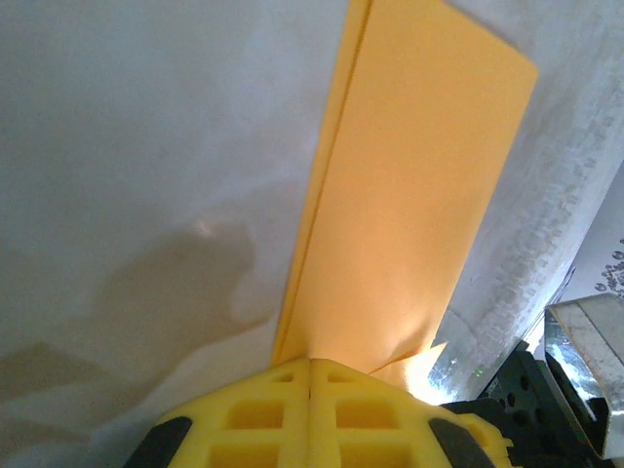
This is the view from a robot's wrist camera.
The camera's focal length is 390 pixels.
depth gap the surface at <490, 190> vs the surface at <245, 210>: 0.084 m
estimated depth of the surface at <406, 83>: 0.077 m
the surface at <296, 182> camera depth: 0.067 m
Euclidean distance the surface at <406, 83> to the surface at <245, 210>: 0.043 m
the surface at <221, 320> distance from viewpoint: 0.067 m
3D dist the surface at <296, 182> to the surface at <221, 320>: 0.027 m
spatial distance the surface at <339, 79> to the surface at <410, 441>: 0.059 m
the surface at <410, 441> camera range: 0.058 m
